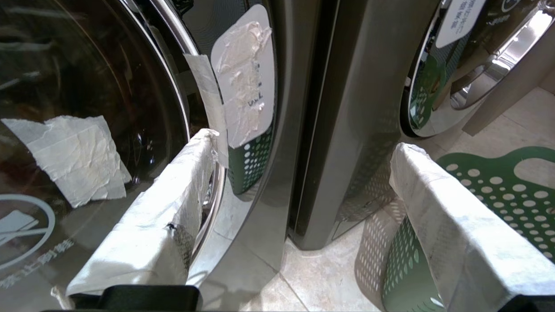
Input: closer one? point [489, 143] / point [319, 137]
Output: point [319, 137]
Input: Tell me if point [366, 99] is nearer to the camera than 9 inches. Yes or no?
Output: No.
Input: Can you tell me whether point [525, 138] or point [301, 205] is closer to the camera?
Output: point [301, 205]
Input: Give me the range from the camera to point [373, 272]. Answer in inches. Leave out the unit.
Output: 25.8
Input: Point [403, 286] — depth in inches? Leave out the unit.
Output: 18.7
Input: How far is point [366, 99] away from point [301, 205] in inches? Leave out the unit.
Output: 9.0
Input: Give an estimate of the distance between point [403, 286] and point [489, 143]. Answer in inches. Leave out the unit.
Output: 30.0
